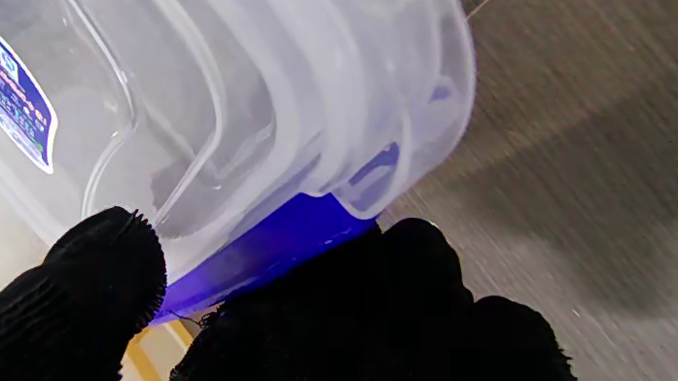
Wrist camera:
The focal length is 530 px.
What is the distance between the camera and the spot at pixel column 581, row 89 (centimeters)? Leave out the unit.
12
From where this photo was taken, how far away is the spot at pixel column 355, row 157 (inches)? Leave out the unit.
3
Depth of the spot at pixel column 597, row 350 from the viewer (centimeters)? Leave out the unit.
15
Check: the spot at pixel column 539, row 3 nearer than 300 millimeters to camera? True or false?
True
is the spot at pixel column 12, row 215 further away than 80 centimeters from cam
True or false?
False
